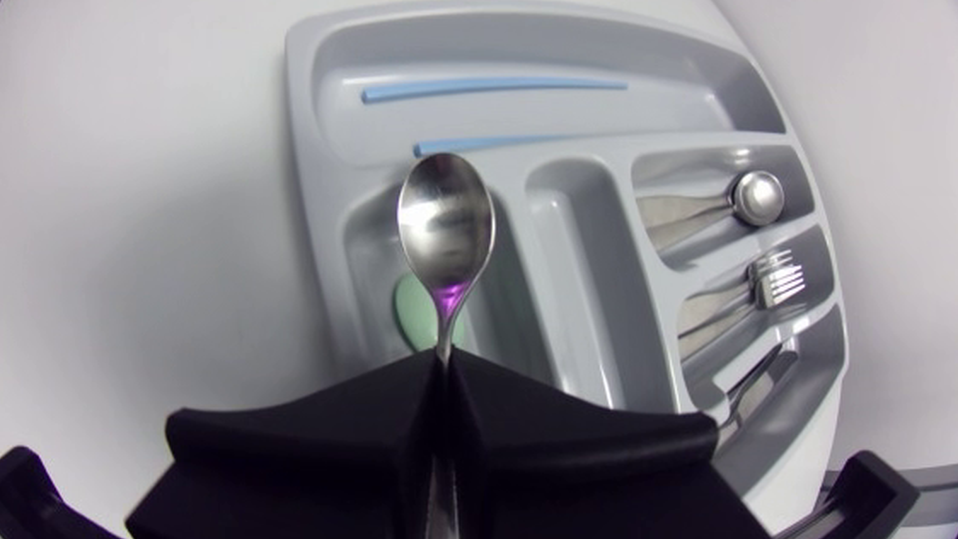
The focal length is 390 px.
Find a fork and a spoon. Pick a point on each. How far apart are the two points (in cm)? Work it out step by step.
Fork: pixel (773, 283), depth: about 21.4 cm
Spoon: pixel (447, 205), depth: about 10.5 cm
Gap across the image: about 24.5 cm
Depth gap = 21.4 - 10.5 = 10.9 cm
Straight-line distance = sqrt(gap across the image^2 + depth gap^2) = sqrt(24.5^2 + 10.9^2) = 26.8 cm
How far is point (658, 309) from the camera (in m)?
0.133
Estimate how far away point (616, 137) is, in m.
0.148
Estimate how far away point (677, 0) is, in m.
0.318
